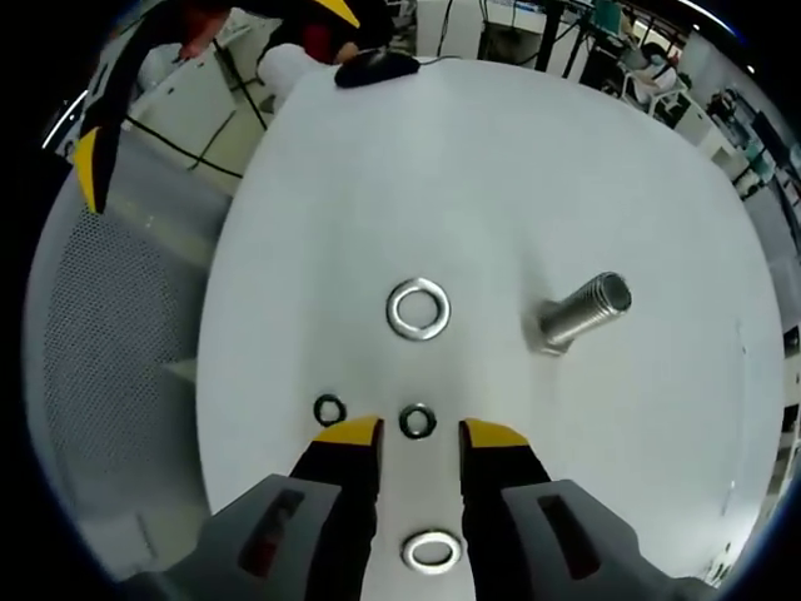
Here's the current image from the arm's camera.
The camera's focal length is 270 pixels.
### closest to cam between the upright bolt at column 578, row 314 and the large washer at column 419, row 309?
the upright bolt

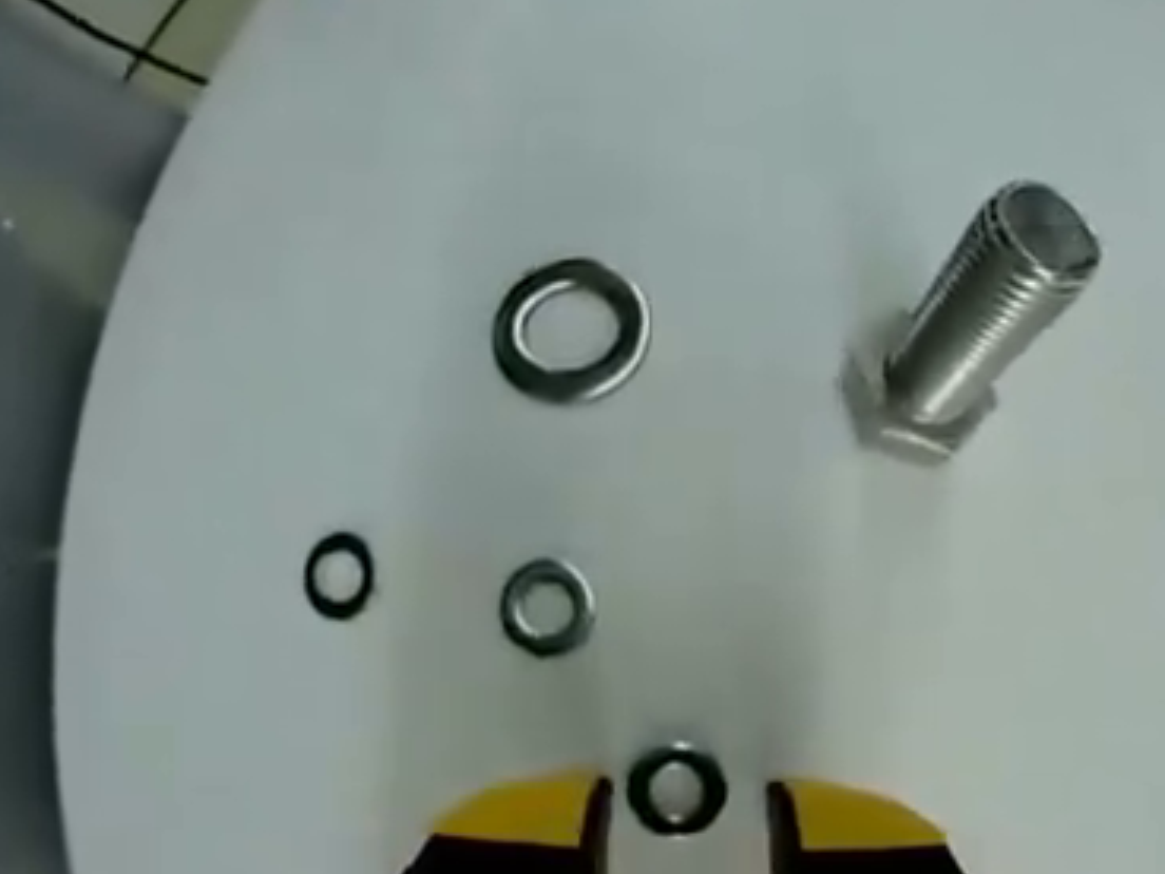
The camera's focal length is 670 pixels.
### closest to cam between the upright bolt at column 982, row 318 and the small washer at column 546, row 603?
the upright bolt

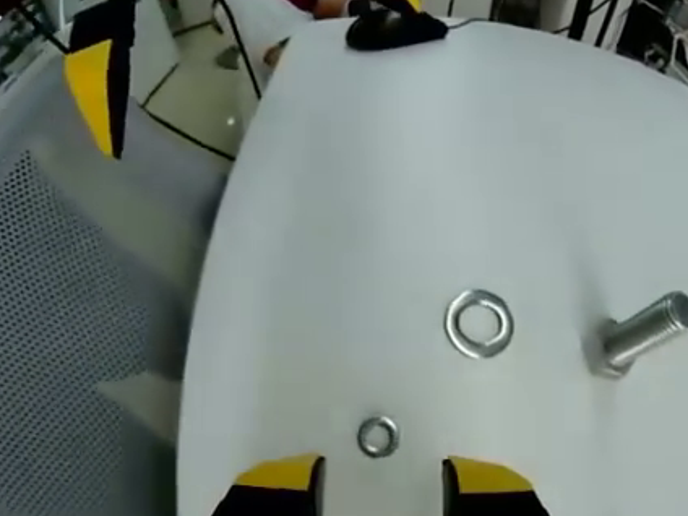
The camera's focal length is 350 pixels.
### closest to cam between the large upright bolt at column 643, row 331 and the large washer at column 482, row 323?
the large upright bolt

